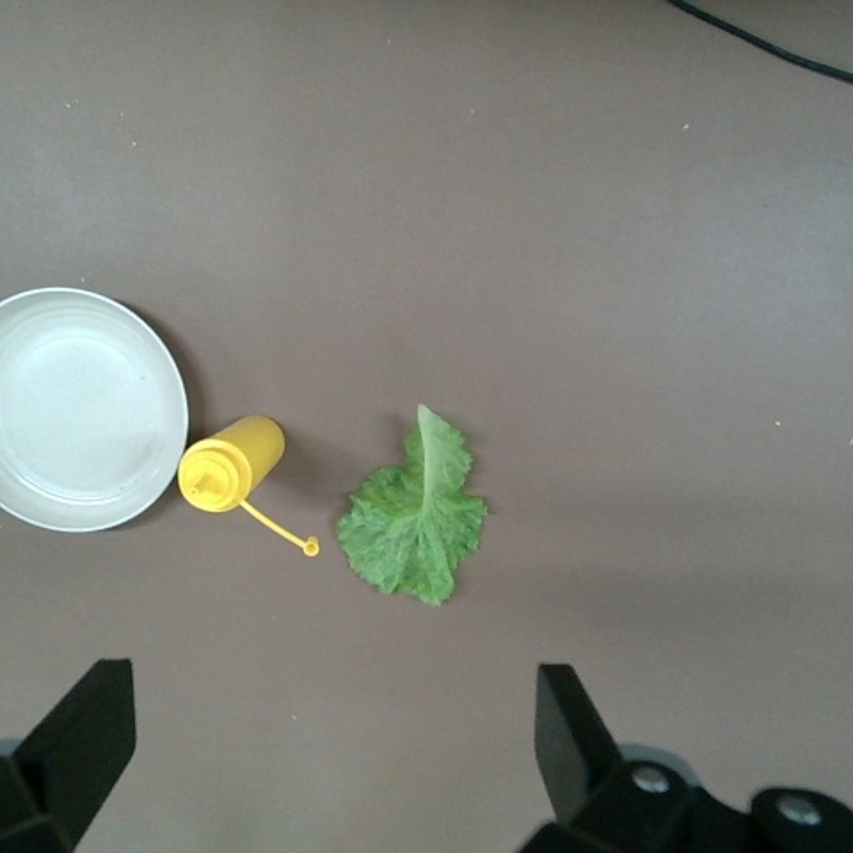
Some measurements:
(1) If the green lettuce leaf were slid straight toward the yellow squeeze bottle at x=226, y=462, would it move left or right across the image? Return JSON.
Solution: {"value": "left"}
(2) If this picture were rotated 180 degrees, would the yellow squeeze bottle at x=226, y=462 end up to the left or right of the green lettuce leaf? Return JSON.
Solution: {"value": "right"}
